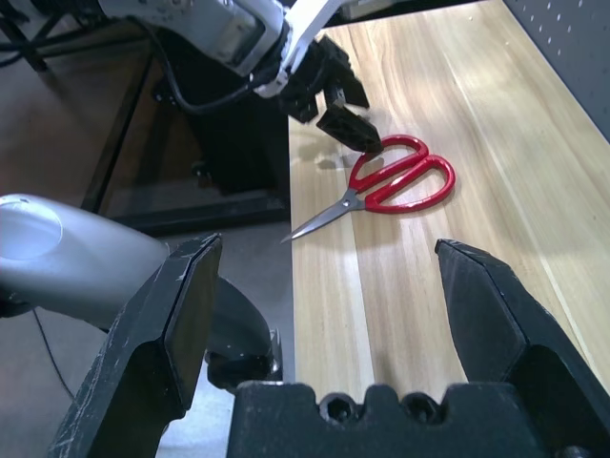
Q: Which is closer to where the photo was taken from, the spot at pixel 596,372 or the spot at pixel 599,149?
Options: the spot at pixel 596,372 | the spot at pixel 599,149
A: the spot at pixel 596,372
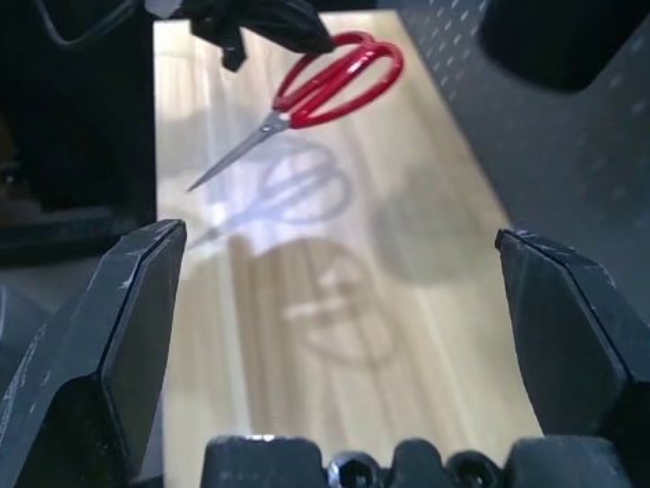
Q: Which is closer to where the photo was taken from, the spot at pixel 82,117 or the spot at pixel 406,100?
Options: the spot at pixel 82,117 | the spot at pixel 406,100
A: the spot at pixel 406,100
